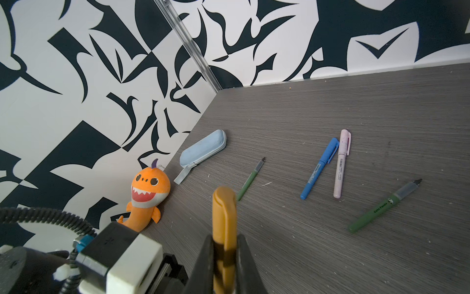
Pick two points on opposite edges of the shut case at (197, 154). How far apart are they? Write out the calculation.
Actual size: about 6.8 cm
Endpoints: (190, 146), (203, 161)
Size in the image = sqrt((203 - 190)^2 + (161 - 146)^2) = 20 px
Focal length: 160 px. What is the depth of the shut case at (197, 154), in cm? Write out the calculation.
Distance = focal length * actual size / size in the image = 160 * 6.8 / 20 = 54.4 cm
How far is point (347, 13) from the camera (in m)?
0.367
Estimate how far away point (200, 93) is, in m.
0.788
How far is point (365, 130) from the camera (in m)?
0.329
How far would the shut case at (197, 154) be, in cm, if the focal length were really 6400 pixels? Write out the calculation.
Distance = focal length * actual size / size in the image = 6400 * 6.8 / 20 = 2176.0 cm
